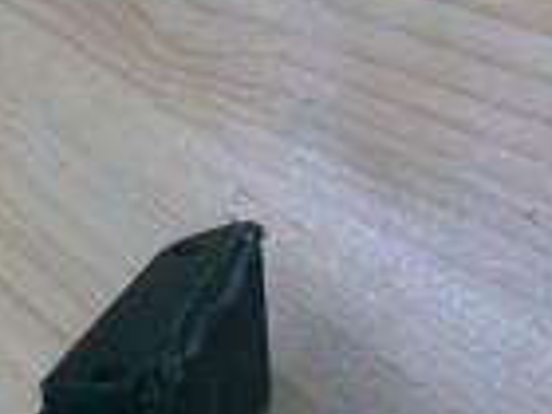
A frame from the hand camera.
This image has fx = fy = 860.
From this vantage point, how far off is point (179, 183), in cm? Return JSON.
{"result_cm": 12.7}
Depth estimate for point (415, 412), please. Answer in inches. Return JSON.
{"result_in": 4.0}
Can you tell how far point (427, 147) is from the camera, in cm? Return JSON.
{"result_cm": 12.3}
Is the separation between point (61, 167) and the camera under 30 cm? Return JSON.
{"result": true}
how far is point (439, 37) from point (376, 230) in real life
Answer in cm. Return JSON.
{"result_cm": 3.6}
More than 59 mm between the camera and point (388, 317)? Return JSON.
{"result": true}
